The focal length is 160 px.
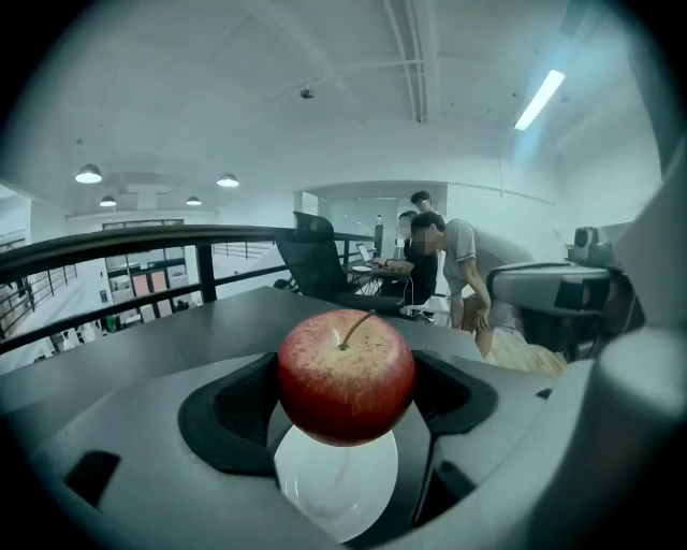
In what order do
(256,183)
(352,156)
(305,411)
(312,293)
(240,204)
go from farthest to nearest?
(240,204) → (256,183) → (352,156) → (312,293) → (305,411)

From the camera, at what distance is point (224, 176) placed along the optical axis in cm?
277.5

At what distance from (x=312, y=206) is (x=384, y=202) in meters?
2.16

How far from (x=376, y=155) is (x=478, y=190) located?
1.94 m

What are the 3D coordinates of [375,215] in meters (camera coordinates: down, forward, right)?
(-1.638, 4.333, 0.847)

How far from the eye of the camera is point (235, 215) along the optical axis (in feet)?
14.74

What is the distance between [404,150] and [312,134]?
6.644ft

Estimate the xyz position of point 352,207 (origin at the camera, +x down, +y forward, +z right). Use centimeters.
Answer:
(-194.0, 454.4, 22.9)

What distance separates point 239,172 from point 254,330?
5472mm

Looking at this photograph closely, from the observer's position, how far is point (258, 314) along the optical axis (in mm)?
443

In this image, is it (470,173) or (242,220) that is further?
(242,220)

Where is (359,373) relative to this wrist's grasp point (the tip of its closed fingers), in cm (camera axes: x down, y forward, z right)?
(-0.8, -4.2, -0.1)

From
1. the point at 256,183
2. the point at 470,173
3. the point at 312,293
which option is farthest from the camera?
the point at 256,183

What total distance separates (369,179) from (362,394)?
3307 millimetres

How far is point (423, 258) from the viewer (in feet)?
4.10

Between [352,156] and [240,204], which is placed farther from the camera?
[240,204]

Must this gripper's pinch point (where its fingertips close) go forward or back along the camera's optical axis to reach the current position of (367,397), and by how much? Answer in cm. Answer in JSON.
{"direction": "back", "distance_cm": 4.8}

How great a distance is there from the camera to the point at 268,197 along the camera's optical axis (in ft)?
12.44

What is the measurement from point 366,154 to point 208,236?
3.19m

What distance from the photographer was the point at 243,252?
4.75 meters

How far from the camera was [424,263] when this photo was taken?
1253mm

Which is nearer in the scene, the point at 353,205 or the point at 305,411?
the point at 305,411

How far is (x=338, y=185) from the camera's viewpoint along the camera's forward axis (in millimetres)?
3223

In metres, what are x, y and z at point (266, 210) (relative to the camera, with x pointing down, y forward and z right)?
(-1.749, 4.009, -2.130)

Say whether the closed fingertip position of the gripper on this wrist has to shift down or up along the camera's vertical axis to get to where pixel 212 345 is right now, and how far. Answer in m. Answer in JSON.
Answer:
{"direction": "down", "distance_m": 0.103}

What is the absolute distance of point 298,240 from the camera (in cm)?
85.5

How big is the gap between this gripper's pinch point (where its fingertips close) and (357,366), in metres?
0.04
